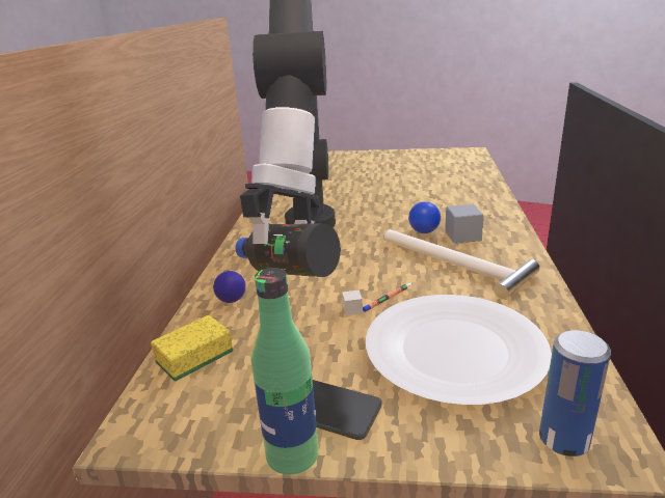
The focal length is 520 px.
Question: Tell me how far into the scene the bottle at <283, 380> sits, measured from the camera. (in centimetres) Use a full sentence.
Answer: In camera coordinates, the bottle at <283, 380> has a depth of 50.9 cm.

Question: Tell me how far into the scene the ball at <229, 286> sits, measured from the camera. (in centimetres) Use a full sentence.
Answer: In camera coordinates, the ball at <229, 286> has a depth of 86.0 cm.

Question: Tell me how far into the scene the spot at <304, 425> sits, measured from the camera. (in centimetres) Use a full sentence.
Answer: In camera coordinates, the spot at <304, 425> has a depth of 54.5 cm.

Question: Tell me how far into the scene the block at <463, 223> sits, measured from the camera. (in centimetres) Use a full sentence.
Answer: In camera coordinates, the block at <463, 223> has a depth of 103.2 cm.

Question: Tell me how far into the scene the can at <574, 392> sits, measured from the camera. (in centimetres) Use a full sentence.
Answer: In camera coordinates, the can at <574, 392> has a depth of 52.6 cm.

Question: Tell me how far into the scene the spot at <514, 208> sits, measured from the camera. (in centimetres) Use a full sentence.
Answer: In camera coordinates, the spot at <514, 208> has a depth of 119.7 cm.

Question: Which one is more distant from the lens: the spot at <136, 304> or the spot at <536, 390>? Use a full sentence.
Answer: Depth comparison of the spot at <136, 304> and the spot at <536, 390>: the farther is the spot at <136, 304>.

